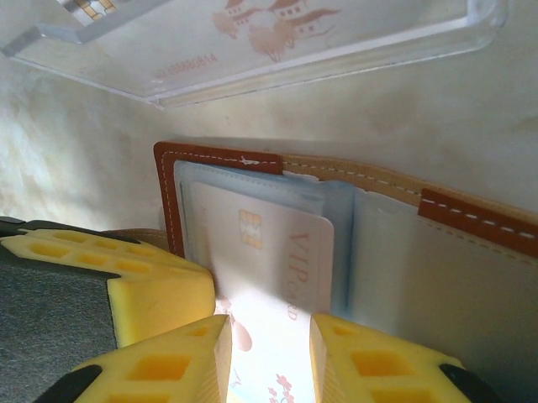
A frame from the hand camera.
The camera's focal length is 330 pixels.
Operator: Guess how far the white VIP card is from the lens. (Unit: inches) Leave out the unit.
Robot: 3.9
